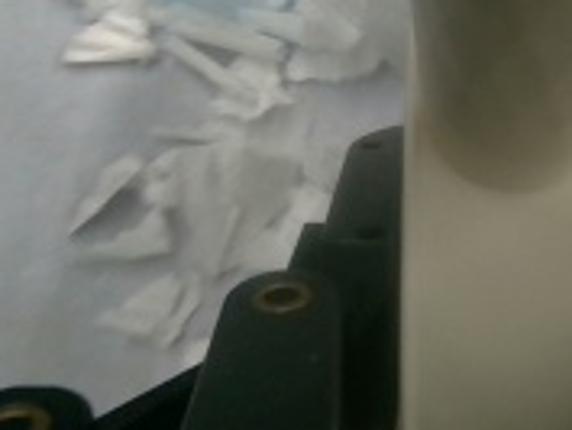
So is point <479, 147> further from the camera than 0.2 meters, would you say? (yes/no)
no

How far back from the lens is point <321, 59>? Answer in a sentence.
The estimated depth of point <321, 59> from the camera is 0.164 meters.

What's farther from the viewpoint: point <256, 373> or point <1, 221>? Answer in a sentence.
Ranking point <256, 373> and point <1, 221> by depth, the farther comes out as point <1, 221>.

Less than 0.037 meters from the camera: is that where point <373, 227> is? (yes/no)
no

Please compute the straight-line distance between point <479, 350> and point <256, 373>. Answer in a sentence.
The straight-line distance between point <479, 350> and point <256, 373> is 0.025 meters.

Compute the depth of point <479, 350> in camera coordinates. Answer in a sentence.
The distance between the lens and point <479, 350> is 0.074 meters.

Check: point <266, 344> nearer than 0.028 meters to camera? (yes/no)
no

